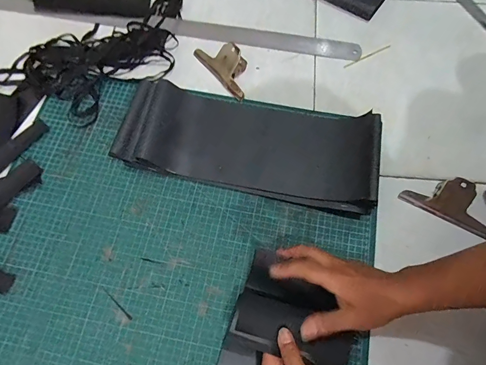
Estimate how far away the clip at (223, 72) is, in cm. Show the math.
Opposite edges: (196, 49), (243, 98)
Physical size ≈ 12.3 cm
Size in the image = √((243 - 196)² + (98 - 49)²) = 68 px
Focal length ≈ 340 px
Depth = focal length · physical size / size in the image = 340 · 12.3 / 68 = 61.5 cm
